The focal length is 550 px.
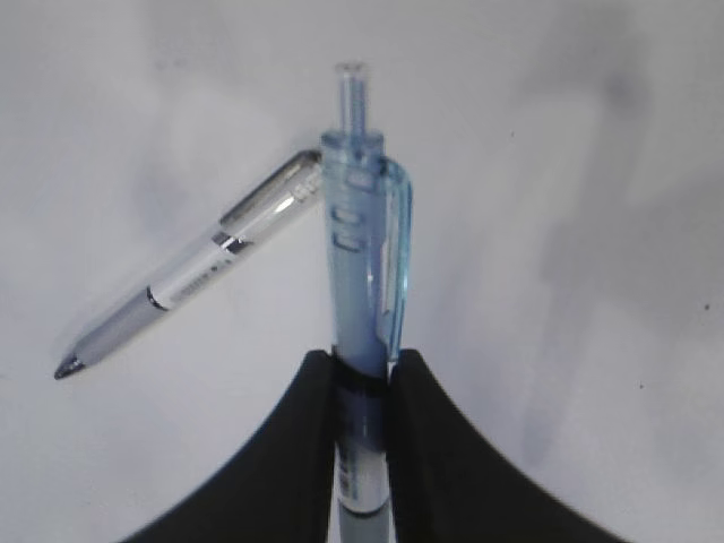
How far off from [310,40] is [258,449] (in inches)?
5.71

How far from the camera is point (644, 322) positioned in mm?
200

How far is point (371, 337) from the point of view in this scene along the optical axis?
0.11 metres

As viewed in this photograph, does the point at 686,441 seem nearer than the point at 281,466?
No

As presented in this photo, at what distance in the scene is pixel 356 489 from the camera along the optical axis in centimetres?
12.2

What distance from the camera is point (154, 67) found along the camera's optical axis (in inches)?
7.57

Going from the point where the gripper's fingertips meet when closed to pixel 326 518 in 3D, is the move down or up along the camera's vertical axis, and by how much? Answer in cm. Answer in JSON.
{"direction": "down", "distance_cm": 1.9}

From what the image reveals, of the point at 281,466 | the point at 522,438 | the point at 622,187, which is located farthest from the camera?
the point at 522,438

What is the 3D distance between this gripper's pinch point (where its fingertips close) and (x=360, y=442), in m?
0.02

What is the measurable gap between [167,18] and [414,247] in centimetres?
11.5

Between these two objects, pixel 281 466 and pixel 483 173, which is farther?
pixel 483 173

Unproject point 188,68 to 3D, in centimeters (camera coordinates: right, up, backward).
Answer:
(-6.0, 6.2, -19.1)

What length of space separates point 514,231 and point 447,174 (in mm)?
31

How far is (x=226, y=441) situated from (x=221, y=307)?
2.25 inches

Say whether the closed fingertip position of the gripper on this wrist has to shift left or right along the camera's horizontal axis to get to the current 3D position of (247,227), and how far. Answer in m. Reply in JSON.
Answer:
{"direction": "left", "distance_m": 0.040}

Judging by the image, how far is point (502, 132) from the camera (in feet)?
0.62

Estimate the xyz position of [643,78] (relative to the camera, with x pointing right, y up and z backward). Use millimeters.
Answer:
(91, 56, -182)

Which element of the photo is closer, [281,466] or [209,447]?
[281,466]

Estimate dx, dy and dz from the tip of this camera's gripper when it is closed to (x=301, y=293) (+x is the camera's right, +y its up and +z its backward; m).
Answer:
(-0.022, 0.009, -0.087)

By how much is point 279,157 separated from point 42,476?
17.2 centimetres

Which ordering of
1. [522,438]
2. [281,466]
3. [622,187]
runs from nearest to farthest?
[281,466] < [622,187] < [522,438]

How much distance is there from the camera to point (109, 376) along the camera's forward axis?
22.2 centimetres

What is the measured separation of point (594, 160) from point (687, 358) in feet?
0.26

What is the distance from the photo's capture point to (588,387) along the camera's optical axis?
208mm

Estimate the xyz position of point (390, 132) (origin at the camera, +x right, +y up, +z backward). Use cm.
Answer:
(0.9, 4.1, -19.2)

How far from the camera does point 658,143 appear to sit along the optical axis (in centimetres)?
18.6

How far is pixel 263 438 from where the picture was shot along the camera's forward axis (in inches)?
3.28
